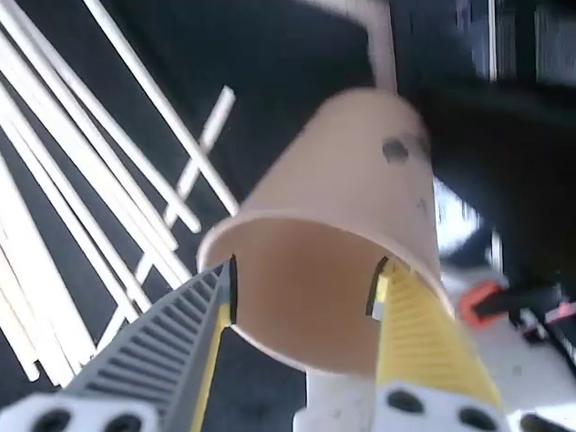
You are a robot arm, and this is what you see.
### nearer the camera? pixel (84, 334) or pixel (380, 122)
Answer in a sentence.
Pixel (380, 122) is in front.

### nearer the camera? the chopsticks at (30, 230) or pixel (136, 396)
Answer in a sentence.
Pixel (136, 396) is in front.

### nearer the camera? pixel (70, 308) or pixel (472, 370)
Answer in a sentence.
Pixel (472, 370) is in front.

### depth from camera for pixel (68, 202)
Tell me briefly.
Somewhere near 21.3 centimetres.

### Determine whether pixel (75, 341) is positioned at a distance of less than 20 centimetres from the camera. True or false?
False.

